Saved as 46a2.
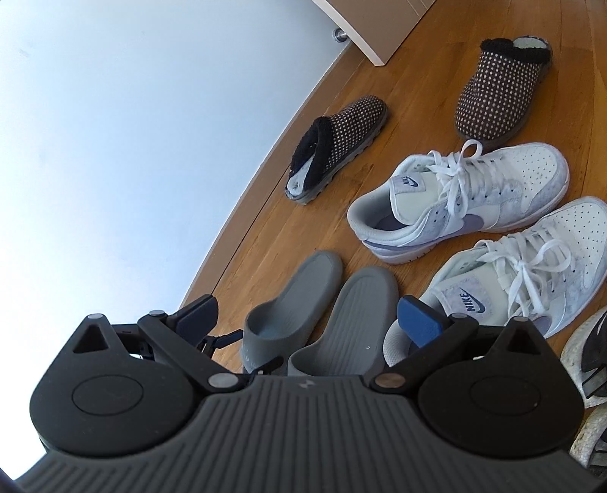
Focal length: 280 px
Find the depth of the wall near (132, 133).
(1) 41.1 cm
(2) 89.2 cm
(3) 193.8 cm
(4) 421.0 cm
(1) 41.1 cm
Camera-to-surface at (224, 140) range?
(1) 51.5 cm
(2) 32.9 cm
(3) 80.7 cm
(1) 51.5 cm
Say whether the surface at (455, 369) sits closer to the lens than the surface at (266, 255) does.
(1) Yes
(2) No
(1) Yes
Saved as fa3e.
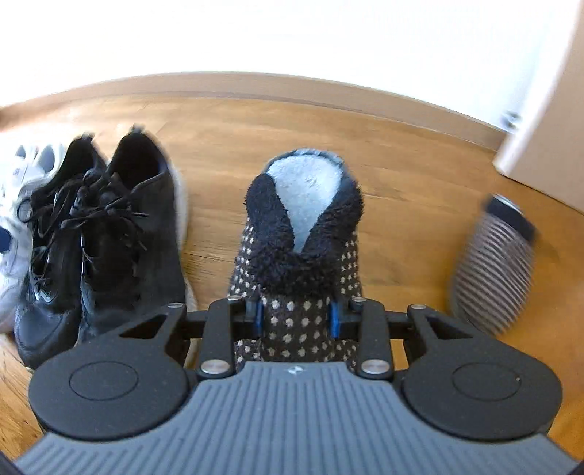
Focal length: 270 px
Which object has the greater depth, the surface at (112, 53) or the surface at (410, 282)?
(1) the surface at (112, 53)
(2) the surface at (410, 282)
(1) the surface at (112, 53)
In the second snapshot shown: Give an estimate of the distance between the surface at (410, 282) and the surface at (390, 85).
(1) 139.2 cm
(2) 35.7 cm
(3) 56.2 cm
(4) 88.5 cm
(2) 35.7 cm
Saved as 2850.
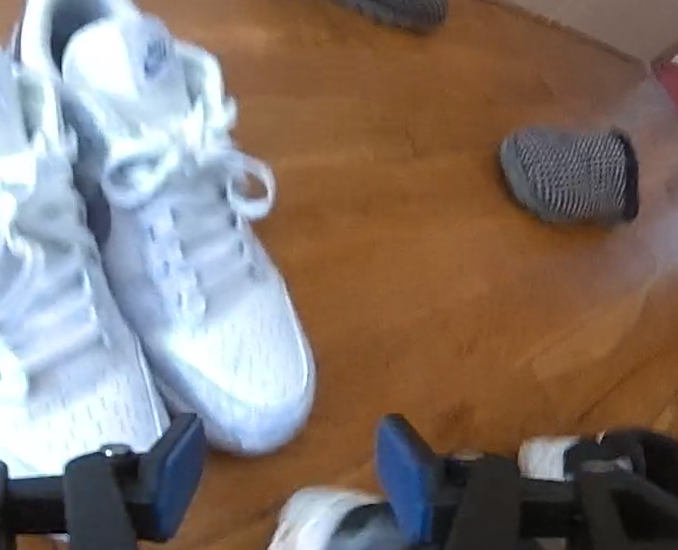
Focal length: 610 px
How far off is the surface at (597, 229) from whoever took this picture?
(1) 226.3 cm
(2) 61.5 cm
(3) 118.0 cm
(2) 61.5 cm
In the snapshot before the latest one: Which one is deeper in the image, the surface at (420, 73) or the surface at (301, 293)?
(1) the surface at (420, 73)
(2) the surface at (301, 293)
(1) the surface at (420, 73)
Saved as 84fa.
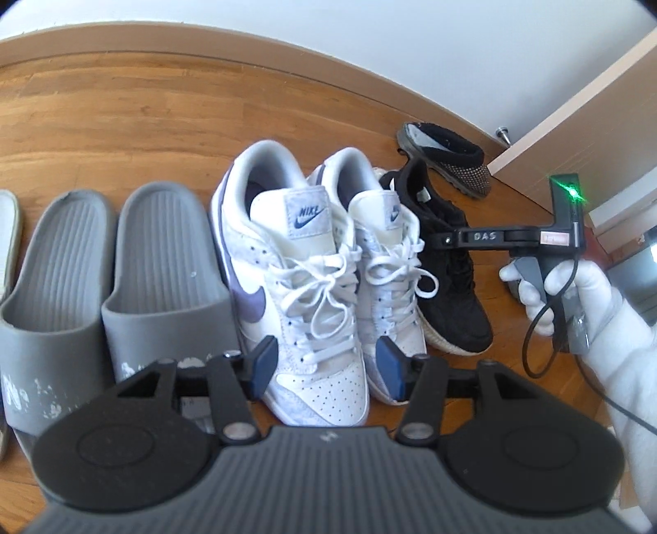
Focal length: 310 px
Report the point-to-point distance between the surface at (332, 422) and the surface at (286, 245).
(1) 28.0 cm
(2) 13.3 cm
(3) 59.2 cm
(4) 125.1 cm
(2) 13.3 cm
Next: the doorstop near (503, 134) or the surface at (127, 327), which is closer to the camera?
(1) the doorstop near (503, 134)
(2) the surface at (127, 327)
(2) the surface at (127, 327)
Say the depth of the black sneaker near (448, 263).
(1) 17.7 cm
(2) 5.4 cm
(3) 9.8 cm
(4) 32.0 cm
(4) 32.0 cm
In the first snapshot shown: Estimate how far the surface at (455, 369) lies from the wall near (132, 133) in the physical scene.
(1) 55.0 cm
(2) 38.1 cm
(1) 55.0 cm
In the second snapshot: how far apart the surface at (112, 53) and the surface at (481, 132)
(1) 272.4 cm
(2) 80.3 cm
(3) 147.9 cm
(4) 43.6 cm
(2) 80.3 cm
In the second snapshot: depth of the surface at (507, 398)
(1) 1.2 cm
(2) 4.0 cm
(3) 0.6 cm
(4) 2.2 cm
(2) 4.0 cm
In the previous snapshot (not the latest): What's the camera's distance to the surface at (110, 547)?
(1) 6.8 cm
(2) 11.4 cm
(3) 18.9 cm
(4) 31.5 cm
(1) 6.8 cm
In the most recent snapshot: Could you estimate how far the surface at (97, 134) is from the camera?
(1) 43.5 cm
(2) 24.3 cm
(2) 24.3 cm
